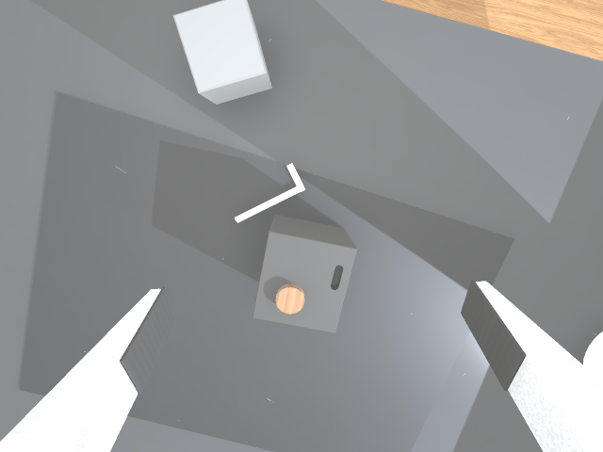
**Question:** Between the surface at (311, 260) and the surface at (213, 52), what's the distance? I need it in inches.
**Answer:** 6 inches

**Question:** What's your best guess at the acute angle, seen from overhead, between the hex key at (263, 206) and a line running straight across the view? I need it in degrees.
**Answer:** 26°

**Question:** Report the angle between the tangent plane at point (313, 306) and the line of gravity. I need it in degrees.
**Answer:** 90°

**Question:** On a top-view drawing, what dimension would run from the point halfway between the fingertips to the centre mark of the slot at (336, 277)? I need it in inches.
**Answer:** 2 inches

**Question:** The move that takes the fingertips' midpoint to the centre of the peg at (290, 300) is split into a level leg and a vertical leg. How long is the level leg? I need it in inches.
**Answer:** 2 inches

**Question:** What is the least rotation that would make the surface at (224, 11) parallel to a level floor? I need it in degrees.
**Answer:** 0°

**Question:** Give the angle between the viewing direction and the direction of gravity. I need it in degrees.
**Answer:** 13°

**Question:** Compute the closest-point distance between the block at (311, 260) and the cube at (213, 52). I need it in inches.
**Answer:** 4 inches

